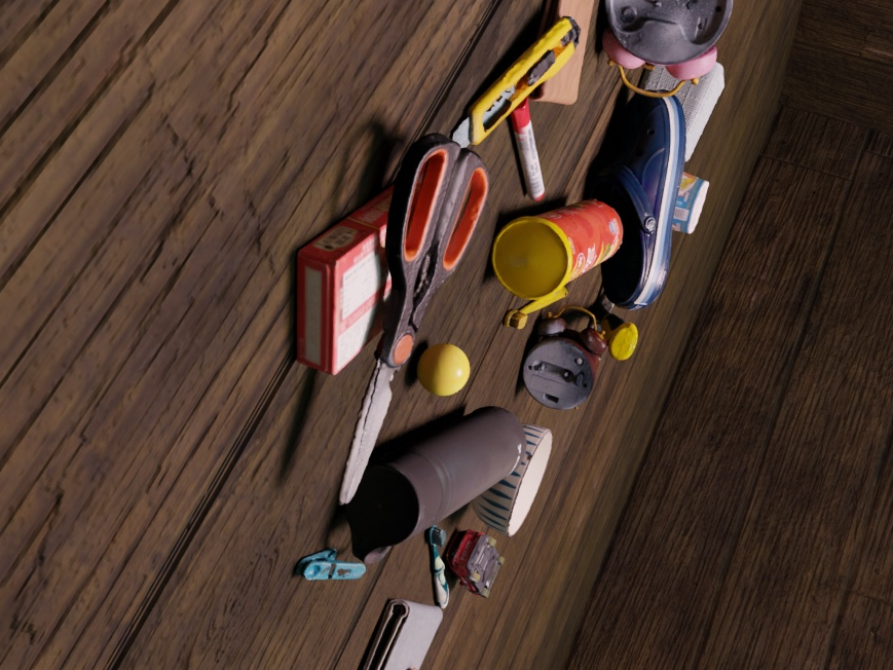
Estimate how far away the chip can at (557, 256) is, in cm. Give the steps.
Edges: (495, 276), (615, 210)
True span across the line of sight ≈ 13.1 cm
Span in pixels = √((615 - 495)² + (276 - 210)²) = 137 px
Focal length ≈ 940 px
Distance from the camera = focal length · true span / span in pixels = 940 · 13.1 / 137 = 89.9 cm
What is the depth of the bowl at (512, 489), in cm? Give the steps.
Edges: (550, 430), (486, 525)
True span across the line of sight ≈ 11.8 cm
Span in pixels = √((550 - 486)² + (525 - 430)²) = 115 px
Distance from the camera = focal length · true span / span in pixels = 940 · 11.8 / 115 = 96.5 cm
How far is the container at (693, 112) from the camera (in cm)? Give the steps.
Edges: (718, 62), (686, 161)
True span across the line of sight ≈ 12.8 cm
Span in pixels = √((718 - 686)² + (161 - 62)²) = 104 px
Distance from the camera = focal length · true span / span in pixels = 940 · 12.8 / 104 = 115.7 cm
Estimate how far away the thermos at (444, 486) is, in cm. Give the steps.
Edges: (346, 520), (520, 421)
True span across the line of sight ≈ 16.4 cm
Span in pixels = √((520 - 346)² + (520 - 421)²) = 200 px
Distance from the camera = focal length · true span / span in pixels = 940 · 16.4 / 200 = 77.1 cm
